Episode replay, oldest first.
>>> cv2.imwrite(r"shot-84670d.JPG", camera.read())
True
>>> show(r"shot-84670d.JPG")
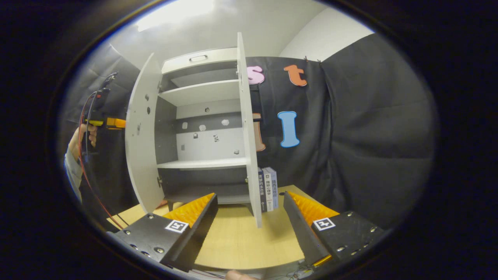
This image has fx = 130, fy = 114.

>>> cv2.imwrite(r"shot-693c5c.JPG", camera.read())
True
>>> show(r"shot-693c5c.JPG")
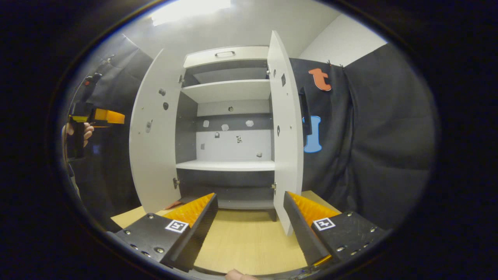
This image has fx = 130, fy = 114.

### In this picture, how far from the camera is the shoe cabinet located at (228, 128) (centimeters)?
76.2

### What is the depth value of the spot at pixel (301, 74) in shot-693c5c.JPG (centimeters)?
82.7

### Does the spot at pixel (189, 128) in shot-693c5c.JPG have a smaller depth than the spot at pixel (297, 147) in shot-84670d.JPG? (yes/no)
Yes

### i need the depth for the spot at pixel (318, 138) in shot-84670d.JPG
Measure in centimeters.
87.9

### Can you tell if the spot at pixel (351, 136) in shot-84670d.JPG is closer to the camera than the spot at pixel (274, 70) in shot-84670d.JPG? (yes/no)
Yes

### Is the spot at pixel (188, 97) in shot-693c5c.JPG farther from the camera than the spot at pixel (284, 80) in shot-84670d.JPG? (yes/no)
No

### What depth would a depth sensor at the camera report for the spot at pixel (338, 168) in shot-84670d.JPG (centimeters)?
79.5

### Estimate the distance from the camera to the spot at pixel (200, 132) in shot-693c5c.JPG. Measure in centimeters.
76.0

